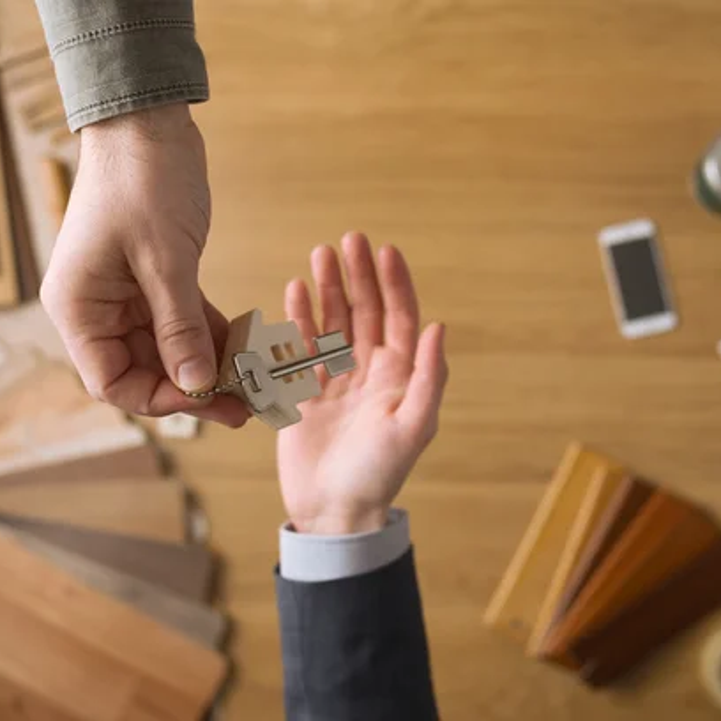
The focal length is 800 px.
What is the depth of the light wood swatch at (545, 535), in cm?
87.5
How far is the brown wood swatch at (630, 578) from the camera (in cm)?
85.6
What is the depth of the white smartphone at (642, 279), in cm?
89.8
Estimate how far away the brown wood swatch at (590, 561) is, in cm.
86.2
